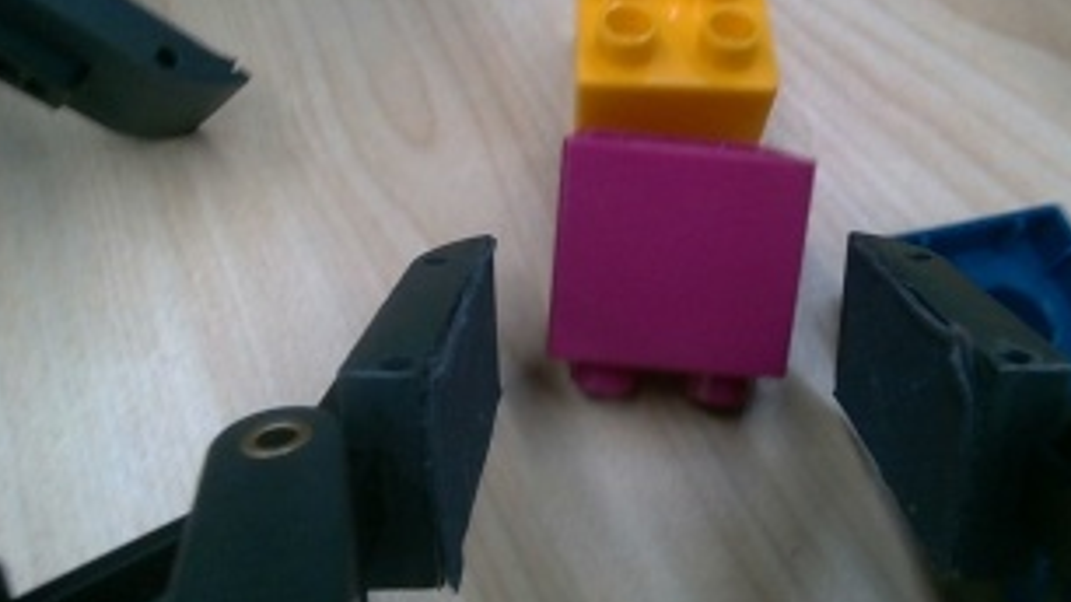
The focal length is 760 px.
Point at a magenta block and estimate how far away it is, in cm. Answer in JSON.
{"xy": [684, 211], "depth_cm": 9.9}
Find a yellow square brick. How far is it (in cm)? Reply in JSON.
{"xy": [677, 71], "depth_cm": 11.8}
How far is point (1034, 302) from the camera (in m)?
0.09
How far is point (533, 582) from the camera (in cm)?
9.6
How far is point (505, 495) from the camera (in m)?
0.10
